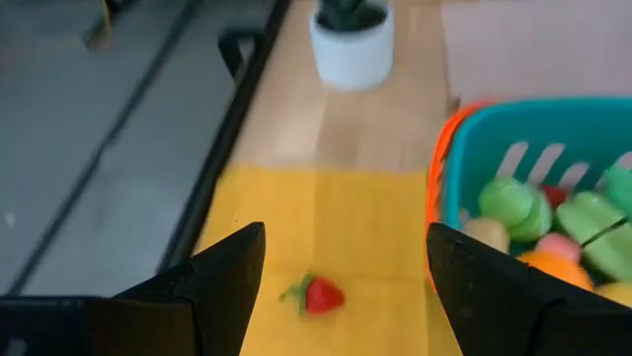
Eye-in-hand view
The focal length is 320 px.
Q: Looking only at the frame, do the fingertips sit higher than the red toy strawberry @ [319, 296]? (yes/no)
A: Yes.
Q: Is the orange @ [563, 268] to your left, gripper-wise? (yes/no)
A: No
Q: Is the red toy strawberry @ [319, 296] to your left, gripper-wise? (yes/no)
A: Yes
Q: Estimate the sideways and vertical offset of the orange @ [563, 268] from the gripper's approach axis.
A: It's 6.3in right and 3.0in down in the gripper's frame.
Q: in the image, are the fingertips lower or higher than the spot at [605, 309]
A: In the image, the fingertips appear higher than the spot at [605, 309].
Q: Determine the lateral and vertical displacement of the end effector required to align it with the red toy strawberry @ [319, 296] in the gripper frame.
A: Move 0.4in left and 4.8in down.
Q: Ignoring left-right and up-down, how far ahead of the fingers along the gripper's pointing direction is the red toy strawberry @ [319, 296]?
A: The red toy strawberry @ [319, 296]: 4.6in.
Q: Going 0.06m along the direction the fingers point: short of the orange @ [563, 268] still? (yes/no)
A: Yes
